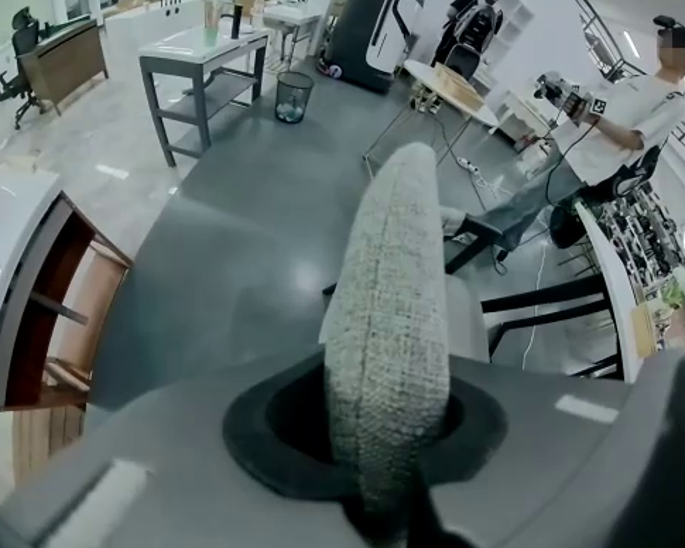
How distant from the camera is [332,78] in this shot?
1575 mm

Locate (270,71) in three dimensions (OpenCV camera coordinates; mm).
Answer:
(-754, -1925, 1476)

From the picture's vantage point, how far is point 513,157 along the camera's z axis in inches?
96.33

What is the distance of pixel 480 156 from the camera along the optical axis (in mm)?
1940

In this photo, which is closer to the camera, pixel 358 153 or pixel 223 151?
pixel 223 151

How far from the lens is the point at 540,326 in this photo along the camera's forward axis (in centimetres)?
124.1

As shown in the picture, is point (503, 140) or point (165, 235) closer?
point (165, 235)

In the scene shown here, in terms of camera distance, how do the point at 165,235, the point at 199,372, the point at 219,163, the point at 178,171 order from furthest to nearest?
the point at 178,171 > the point at 219,163 > the point at 165,235 > the point at 199,372

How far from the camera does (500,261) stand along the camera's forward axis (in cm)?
135.1

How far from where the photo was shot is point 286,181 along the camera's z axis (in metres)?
0.999

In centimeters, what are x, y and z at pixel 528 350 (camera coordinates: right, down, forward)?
(123.6, 57.1, 112.9)

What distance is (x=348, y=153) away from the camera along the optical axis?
1214 mm

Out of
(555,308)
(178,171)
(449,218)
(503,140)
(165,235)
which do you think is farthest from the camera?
(503,140)

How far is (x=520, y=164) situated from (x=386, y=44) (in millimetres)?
2813

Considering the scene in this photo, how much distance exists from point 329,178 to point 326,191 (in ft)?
0.327

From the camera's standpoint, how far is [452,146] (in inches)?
69.44

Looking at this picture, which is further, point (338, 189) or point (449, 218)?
point (338, 189)

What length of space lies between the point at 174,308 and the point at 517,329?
183.8cm

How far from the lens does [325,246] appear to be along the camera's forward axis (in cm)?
94.9

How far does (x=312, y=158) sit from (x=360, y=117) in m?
0.737

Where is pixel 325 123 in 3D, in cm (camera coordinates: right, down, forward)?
(-13.6, -104.2, 126.4)

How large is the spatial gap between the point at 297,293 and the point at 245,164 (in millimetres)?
717

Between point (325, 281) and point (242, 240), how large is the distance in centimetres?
38.5
